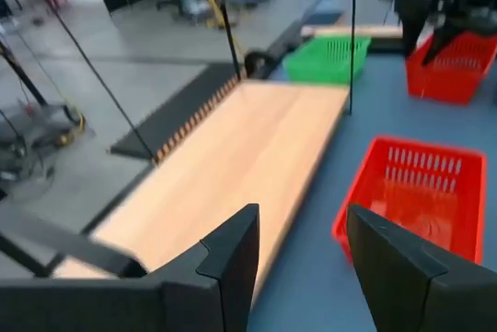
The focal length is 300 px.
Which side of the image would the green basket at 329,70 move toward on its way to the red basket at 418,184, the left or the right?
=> right
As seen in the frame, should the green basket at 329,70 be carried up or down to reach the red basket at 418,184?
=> down
